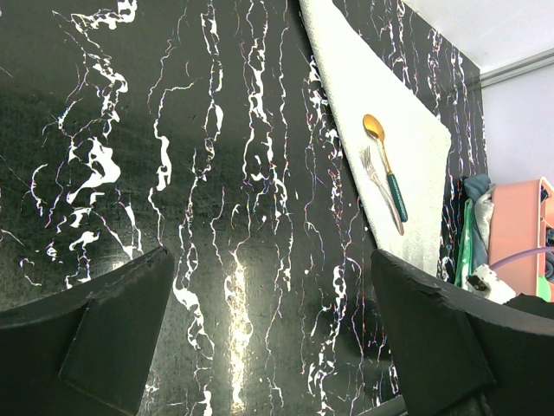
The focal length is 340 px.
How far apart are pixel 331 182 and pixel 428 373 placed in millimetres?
381

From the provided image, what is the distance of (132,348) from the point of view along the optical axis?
4.18 inches

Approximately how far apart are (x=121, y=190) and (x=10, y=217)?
8.0 cm

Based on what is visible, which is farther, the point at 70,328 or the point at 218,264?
the point at 218,264

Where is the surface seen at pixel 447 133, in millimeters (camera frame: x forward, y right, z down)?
(706, 357, -165)

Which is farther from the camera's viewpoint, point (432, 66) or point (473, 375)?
point (432, 66)

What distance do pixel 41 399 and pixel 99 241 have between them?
233 millimetres

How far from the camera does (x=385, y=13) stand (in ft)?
1.960

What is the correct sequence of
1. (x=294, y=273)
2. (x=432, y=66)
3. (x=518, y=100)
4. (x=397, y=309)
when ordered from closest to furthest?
(x=397, y=309) → (x=294, y=273) → (x=432, y=66) → (x=518, y=100)

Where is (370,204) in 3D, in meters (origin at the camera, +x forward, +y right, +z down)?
(0.509, 0.140, -0.009)

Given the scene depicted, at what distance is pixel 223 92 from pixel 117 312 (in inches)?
12.41

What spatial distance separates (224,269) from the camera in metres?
0.348

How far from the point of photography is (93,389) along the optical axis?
0.273ft

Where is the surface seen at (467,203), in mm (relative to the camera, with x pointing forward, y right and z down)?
(706, 400, -17)

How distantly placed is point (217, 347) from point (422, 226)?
428 mm

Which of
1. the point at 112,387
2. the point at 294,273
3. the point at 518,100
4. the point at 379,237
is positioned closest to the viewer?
the point at 112,387

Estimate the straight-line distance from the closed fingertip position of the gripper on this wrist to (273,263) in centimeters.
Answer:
24.4

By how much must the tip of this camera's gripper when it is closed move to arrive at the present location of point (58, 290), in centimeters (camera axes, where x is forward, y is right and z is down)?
(10.7, -16.7, 4.2)

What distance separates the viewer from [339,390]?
43.8cm

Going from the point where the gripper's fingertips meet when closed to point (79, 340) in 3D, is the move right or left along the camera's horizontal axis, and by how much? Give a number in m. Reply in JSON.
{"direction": "left", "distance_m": 0.044}

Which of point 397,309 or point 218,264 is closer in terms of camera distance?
point 397,309

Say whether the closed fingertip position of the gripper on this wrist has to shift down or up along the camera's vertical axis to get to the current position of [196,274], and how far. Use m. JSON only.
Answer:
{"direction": "down", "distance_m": 0.042}

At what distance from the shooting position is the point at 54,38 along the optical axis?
269 mm

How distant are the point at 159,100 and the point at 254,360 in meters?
0.283

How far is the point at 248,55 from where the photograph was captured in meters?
0.393

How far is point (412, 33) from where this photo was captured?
0.652 meters

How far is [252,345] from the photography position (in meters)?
0.362
